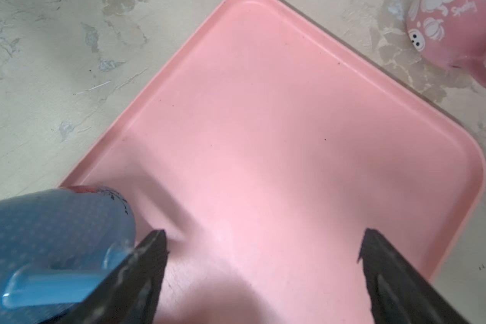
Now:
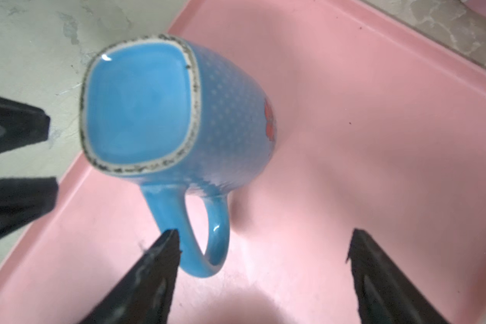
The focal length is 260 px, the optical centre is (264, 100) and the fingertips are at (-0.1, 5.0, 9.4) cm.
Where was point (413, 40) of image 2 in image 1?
[379, 78]
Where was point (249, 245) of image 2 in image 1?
[233, 236]
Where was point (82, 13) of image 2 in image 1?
[103, 26]
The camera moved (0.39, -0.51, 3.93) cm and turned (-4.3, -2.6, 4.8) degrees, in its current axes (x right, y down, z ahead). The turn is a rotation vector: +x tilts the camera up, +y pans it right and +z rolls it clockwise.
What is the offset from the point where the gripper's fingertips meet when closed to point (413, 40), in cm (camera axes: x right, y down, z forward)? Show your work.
In image 1: (379, 78)
Lens distortion: small
Without the rotation = (379, 78) rotated by (4.3, 2.6, -4.8) degrees = (392, 47)
Disparity in x = 392 - 413 = -21 px
Pixels from centre = 392 - 264 = 128 px
Depth = (focal length · move right - pixels from centre · move ahead) / disparity = (260 · 0.39 - 128 · 3.93) / (-21) = (101.4 - 503.04) / (-21) = -401.64 / (-21) = 19.1 cm
Right of the camera ≈ 11.0 cm
Down from the camera ≈ -4.1 cm
Offset = (right, down, depth) - fingertips = (11.0, -4.1, 19.1) - (-0.1, 5.0, 9.4) = (11.1, -9.1, 9.7) cm
Between the fingers? no
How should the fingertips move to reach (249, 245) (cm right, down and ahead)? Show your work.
In image 1: (233, 236)
Lens distortion: small
Without the rotation = (233, 236) rotated by (4.3, 2.6, -4.8) degrees = (256, 213)
Disparity in y = 213 - 245 = -32 px
Pixels from centre = 213 - 100 = 113 px
Depth = (focal length · move down - pixels from centre · move ahead) / disparity = (260 · (-0.51) - 113 · 3.93) / (-32) = (-132.6 - 444.09) / (-32) = -576.69 / (-32) = 18.0 cm
Right of the camera ≈ -1.0 cm
Down from the camera ≈ 9.4 cm
Offset = (right, down, depth) - fingertips = (-1.0, 9.4, 18.0) - (-0.1, 5.0, 9.4) = (-0.9, 4.4, 8.6) cm
Between the fingers? no
